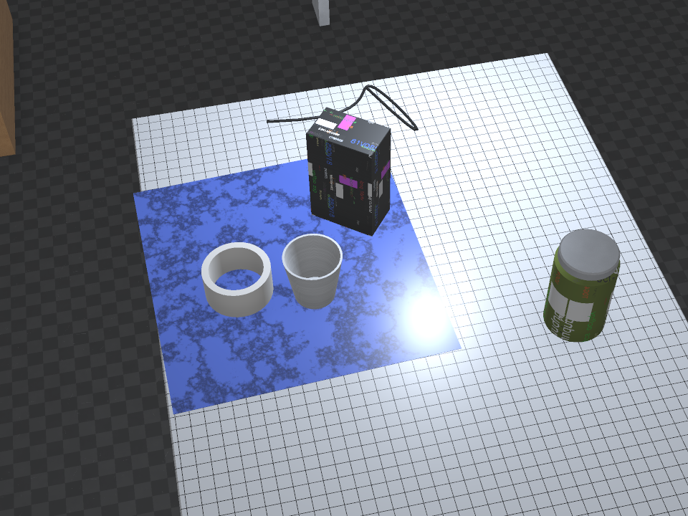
Q1. camera to the cup at 313,264 distance pls
Use a full sentence.
A1. The distance from the camera to the cup at 313,264 is 151 centimetres.

Q2. I'm trying to figure out how much farther back the point at 372,228 is than the jar at 581,285. Any idea? Use a full sentence.
A2. The additional distance from the camera to the point at 372,228, beyond the jar at 581,285, is 21 centimetres.

Q3. From where this photo was taken, how far away is the point at 323,155? Use a full sentence.
A3. From the viewpoint of this photo, the point at 323,155 is 150 centimetres away.

Q4. The point at 505,102 or the point at 160,16: which one is farther away from the camera? Use a full sentence.
A4. Given the point at 505,102 and the point at 160,16, the farther one from the lens is the point at 160,16.

